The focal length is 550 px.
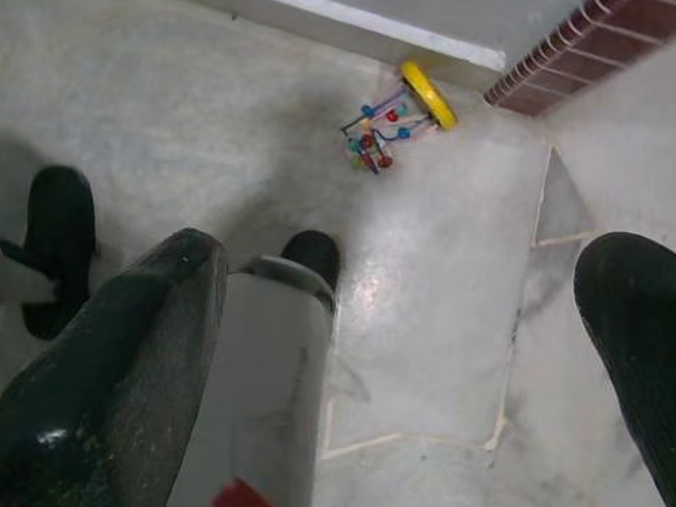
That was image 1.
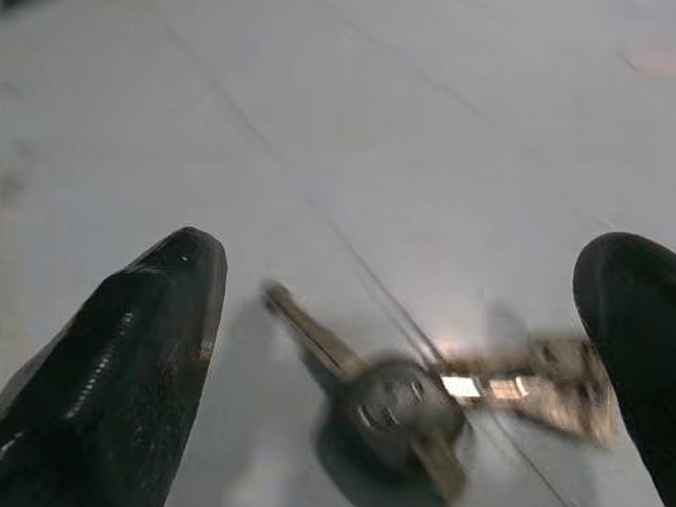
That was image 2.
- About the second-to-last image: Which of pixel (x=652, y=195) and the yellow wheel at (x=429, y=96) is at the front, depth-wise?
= yellow wheel at (x=429, y=96)
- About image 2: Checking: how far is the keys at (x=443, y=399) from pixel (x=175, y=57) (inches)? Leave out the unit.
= 9.0
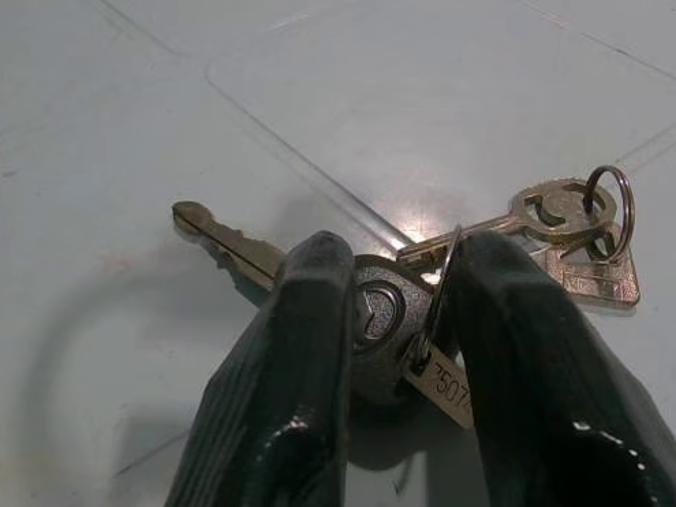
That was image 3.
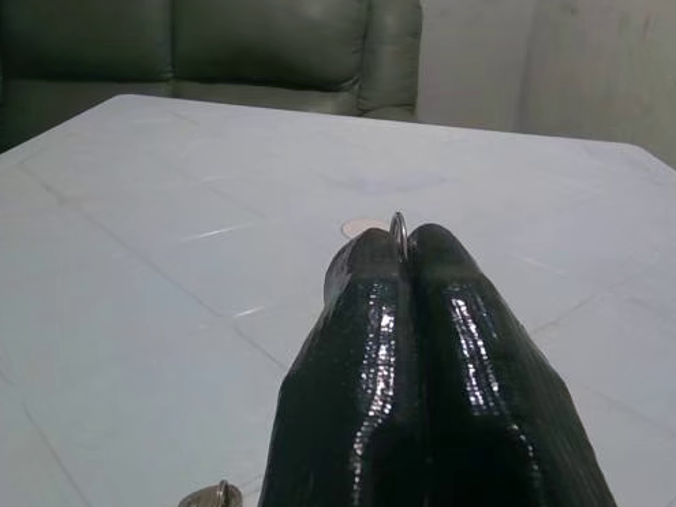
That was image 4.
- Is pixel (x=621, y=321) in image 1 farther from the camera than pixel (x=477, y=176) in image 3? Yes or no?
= no
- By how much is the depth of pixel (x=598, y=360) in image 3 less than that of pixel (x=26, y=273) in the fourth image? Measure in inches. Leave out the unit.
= 11.4
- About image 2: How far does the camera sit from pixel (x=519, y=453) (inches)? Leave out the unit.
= 5.6
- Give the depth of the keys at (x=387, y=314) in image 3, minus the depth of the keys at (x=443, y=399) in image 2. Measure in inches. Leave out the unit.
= -1.7
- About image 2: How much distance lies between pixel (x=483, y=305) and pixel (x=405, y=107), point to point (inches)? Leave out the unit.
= 5.1
